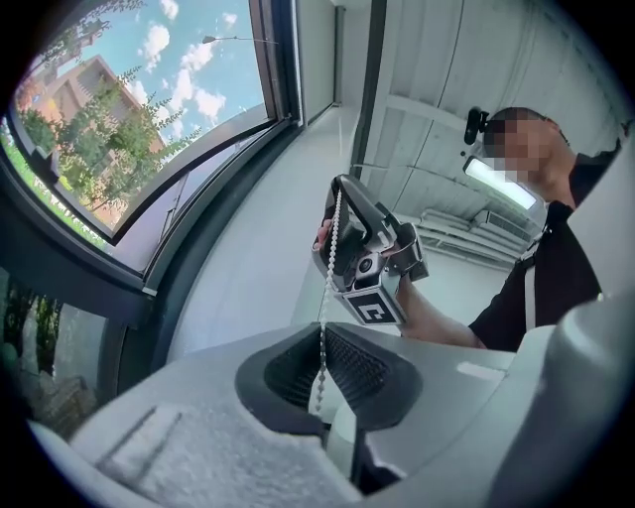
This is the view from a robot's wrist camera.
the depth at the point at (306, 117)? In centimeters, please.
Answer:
It's about 55.1 centimeters away.
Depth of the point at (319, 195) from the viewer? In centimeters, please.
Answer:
It's 35.5 centimeters away.
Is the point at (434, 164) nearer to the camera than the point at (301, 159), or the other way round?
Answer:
the point at (301, 159)
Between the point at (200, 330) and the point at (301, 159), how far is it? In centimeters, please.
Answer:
Looks like 53.8 centimeters.
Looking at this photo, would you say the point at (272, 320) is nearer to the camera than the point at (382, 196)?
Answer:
yes
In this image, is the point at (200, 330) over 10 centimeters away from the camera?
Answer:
yes
